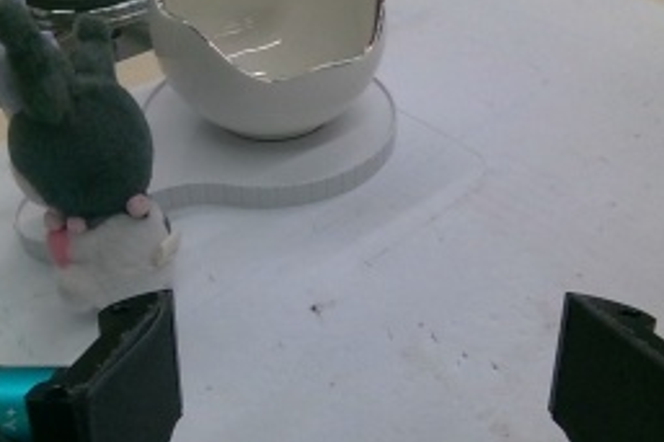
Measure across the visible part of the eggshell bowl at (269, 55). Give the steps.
Actual size ~ 12.0 cm
Edges: (161, 64), (378, 64)
Apparent size = 378 - 161 = 217 px
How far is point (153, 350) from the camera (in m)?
0.09
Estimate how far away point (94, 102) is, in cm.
22.2
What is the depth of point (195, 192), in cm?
32.0
